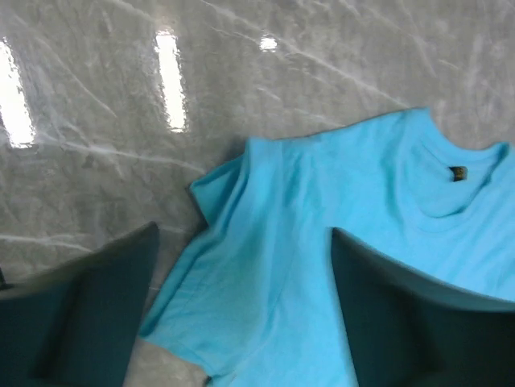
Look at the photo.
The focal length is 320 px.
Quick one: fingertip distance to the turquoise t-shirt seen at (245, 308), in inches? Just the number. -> 4.9
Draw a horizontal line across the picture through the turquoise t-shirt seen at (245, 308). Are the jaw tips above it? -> yes
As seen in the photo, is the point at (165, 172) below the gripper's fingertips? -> no
